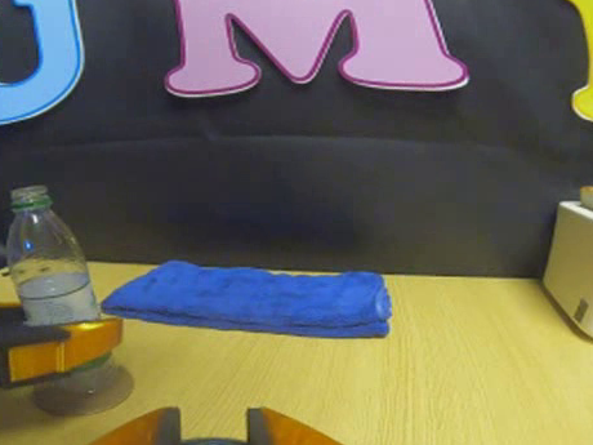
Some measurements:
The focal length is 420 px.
### Tell me how far into the scene the spot at pixel column 511, row 266 sits, measured from the camera.
(1) 23.0 inches
(2) 14.6 inches
1

### What distance is the folded blue cloth at column 254, row 299 from the camera at?
(1) 19.7 inches
(2) 171.7 inches
(3) 40.6 inches
(4) 83.4 inches
1

### Estimate the distance from the camera to the spot at pixel column 330, row 210.
(1) 36.4 inches
(2) 22.8 inches
2

### Is the spot at pixel column 273, row 47 at a shallower depth than the spot at pixel column 347, row 205?
(1) No
(2) Yes
2

